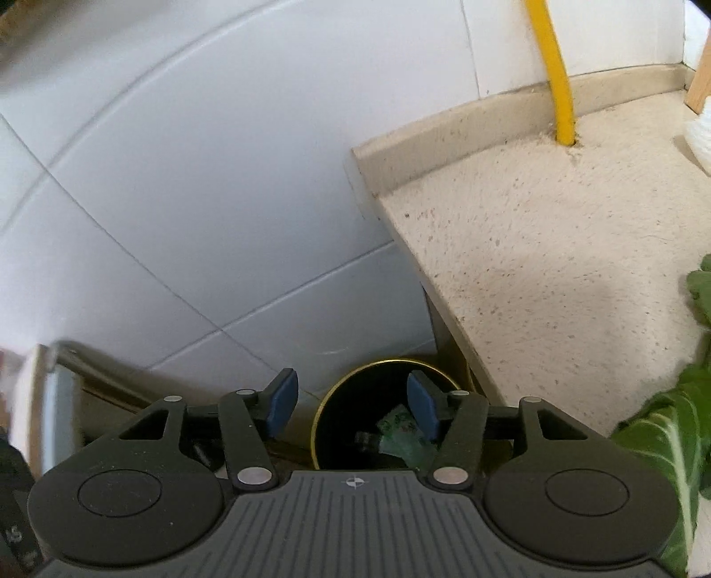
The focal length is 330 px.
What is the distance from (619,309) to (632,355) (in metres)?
0.03

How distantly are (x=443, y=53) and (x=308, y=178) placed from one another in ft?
0.49

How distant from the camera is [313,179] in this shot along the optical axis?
252 mm

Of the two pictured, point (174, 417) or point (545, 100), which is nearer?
point (174, 417)

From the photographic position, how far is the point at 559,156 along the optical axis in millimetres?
226

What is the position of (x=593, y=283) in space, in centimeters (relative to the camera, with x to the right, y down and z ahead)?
(14.7, -1.0, 16.6)

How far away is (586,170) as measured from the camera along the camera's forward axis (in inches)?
8.26

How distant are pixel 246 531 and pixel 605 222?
258 mm

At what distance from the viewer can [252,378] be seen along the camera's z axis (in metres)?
0.45

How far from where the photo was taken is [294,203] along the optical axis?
26.4 centimetres

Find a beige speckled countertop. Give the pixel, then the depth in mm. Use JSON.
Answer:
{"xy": [556, 267], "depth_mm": 180}

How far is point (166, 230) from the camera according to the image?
0.774ft

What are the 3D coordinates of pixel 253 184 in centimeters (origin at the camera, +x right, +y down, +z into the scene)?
(-7.9, -9.0, 23.7)

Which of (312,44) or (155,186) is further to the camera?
(155,186)

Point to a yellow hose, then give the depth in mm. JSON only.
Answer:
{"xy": [556, 80], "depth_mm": 192}

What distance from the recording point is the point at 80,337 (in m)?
0.28

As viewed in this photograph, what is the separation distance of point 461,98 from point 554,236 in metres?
0.14

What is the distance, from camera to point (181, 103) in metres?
0.17

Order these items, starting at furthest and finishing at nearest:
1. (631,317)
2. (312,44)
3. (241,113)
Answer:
(241,113), (312,44), (631,317)
